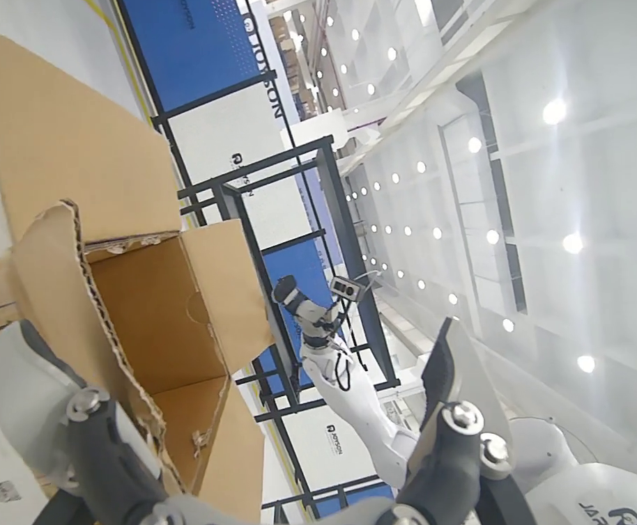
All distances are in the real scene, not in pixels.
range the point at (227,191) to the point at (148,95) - 8.4 ft
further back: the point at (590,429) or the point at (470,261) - The point at (470,261)
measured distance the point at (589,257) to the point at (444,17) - 11.4 ft
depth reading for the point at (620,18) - 11.7 ft
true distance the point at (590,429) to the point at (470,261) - 9.4 ft
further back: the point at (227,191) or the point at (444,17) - The point at (444,17)
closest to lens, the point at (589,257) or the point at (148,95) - The point at (148,95)
